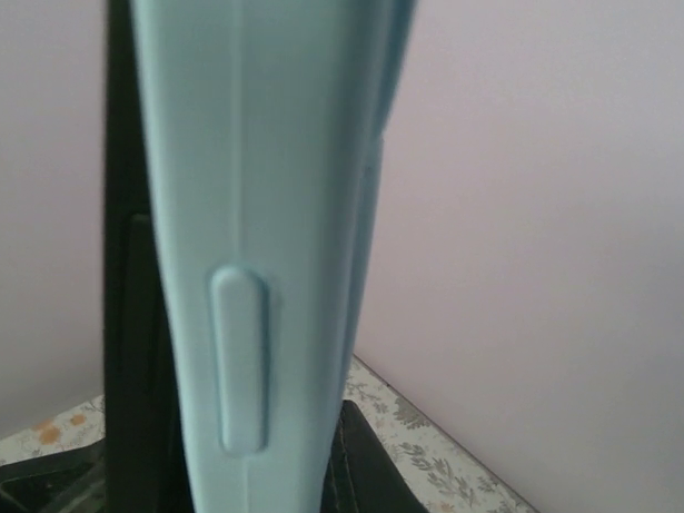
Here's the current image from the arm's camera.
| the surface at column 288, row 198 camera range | 4.6 centimeters |
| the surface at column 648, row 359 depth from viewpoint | 37.7 centimeters |
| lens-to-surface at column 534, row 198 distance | 40.7 centimeters |
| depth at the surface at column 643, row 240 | 35.0 centimeters |
